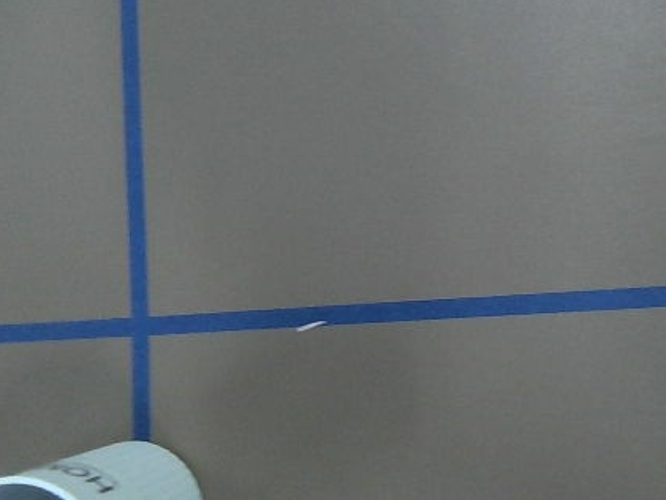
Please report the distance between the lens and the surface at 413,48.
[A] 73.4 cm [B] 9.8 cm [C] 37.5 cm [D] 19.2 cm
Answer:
C
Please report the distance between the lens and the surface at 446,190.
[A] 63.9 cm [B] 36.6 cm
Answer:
B
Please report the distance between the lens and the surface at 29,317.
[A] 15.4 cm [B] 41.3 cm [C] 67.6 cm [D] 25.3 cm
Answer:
B
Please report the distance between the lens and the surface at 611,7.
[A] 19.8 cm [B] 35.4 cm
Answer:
B
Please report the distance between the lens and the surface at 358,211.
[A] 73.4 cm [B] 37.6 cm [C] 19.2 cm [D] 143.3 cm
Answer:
B
